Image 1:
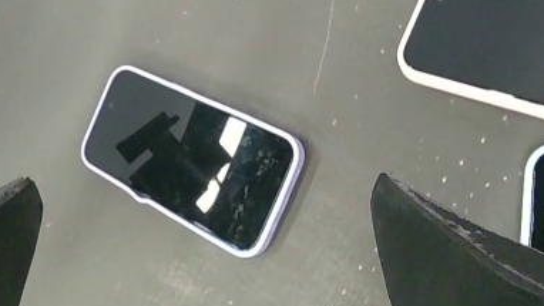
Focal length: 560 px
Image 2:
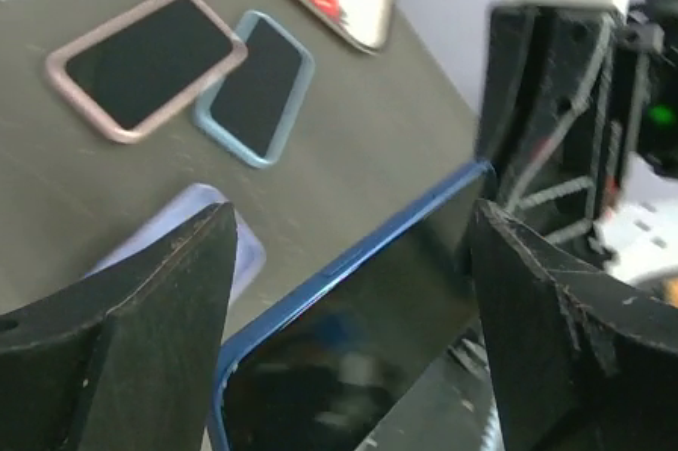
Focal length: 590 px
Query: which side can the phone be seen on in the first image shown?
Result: left
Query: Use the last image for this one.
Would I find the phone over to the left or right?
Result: left
